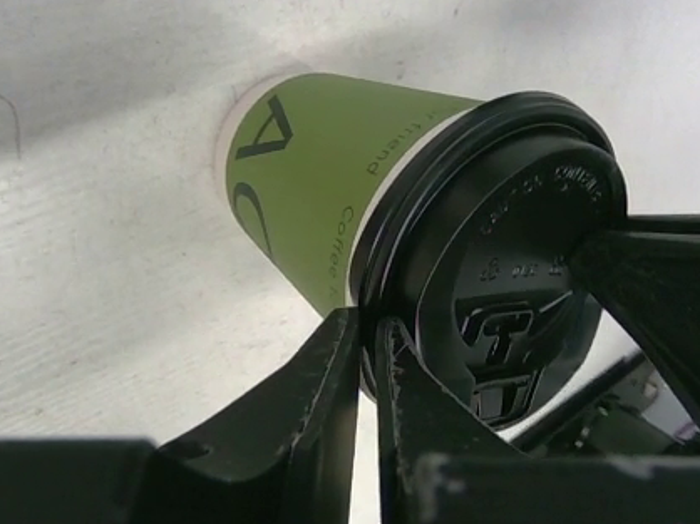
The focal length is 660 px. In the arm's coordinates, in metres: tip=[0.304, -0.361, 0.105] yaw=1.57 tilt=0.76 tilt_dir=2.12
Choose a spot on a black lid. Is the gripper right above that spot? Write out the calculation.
Black lid: pixel (464, 245)
Where the gripper would land: (314, 287)
Error right in the image ~ 0.020 m
Error up in the image ~ 0.018 m
Image right, in the arm's axes = (cos(yaw), sin(yaw)) = (cos(1.57), sin(1.57)) = (0.001, 1.000)
Image up, in the arm's axes = (-sin(yaw), cos(yaw)) = (-1.000, 0.001)
Move = error right * image right + error up * image up = 0.020 * (0.001, 1.000) + 0.018 * (-1.000, 0.001) = (-0.018, 0.020) m
Goal = tip + move = (0.304, -0.361) + (-0.018, 0.020) = (0.286, -0.341) m
Distance to move = sqrt((-0.018)**2 + 0.020**2) = 0.027 m
Lined up (within 0.02 m)? 0.027 >= 0.02, so no
